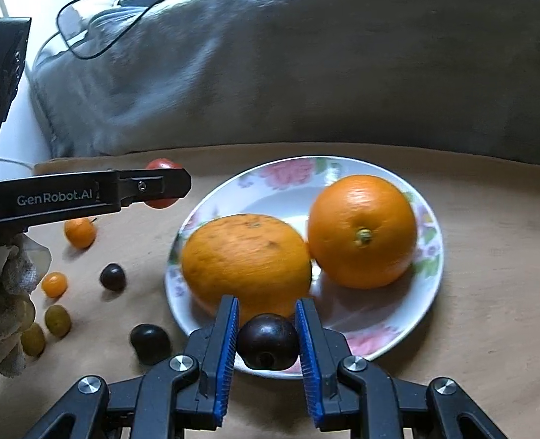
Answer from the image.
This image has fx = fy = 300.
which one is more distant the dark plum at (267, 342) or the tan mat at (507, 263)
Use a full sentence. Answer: For the dark plum at (267, 342) versus the tan mat at (507, 263), the deeper object is the tan mat.
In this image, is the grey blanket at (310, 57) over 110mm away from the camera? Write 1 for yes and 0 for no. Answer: 1
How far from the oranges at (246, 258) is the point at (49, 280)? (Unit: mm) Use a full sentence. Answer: The real-world distance between the point at (49, 280) and the oranges at (246, 258) is approximately 218mm.
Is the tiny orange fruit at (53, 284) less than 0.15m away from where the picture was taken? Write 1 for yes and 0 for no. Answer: 0
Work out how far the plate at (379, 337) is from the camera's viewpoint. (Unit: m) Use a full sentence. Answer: In camera coordinates, the plate at (379, 337) has a depth of 0.134m.
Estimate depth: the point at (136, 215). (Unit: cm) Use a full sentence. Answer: The z-distance from the camera to the point at (136, 215) is 29.5cm.
